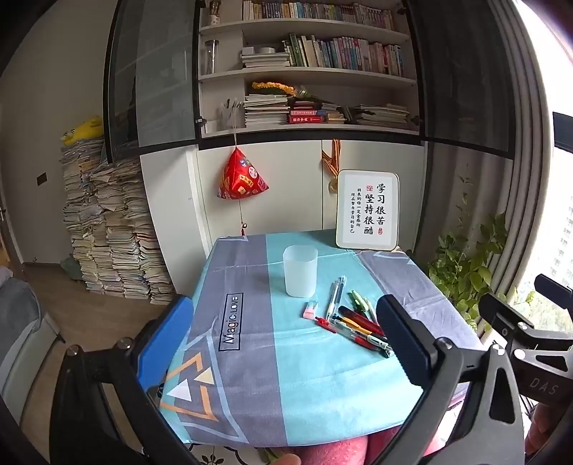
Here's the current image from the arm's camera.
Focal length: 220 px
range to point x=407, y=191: 0.945 m.
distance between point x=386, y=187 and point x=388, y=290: 0.318 m.
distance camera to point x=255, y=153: 0.833 m.
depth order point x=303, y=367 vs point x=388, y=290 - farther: Point x=388, y=290.
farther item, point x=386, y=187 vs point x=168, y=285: Point x=168, y=285.
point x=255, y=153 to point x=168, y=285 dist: 0.867 m.
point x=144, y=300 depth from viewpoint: 1.137 m.
